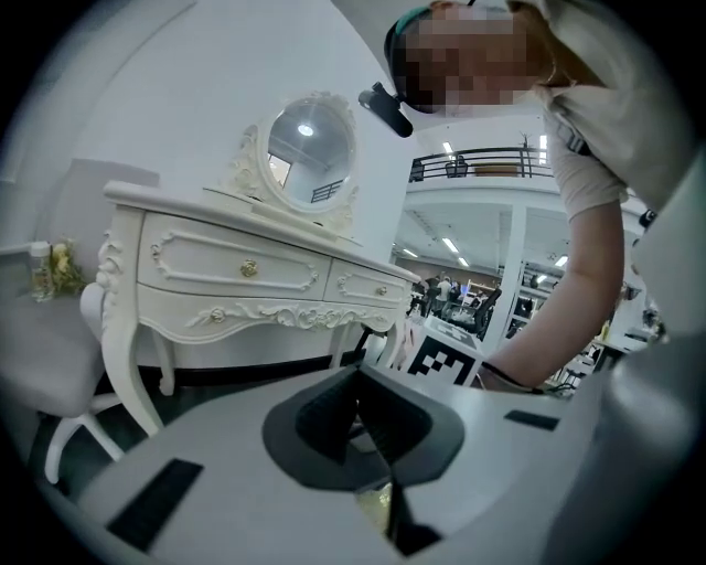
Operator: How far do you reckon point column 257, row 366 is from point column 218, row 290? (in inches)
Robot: 27.9 inches
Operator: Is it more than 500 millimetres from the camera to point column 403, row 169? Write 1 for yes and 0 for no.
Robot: 1
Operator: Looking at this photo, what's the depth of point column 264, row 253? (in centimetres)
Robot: 29.7 centimetres
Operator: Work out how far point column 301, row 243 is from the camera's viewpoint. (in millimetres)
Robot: 346 millimetres
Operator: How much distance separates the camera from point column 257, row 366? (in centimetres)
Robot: 75.1 centimetres
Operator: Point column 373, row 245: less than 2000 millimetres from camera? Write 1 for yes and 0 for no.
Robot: 1
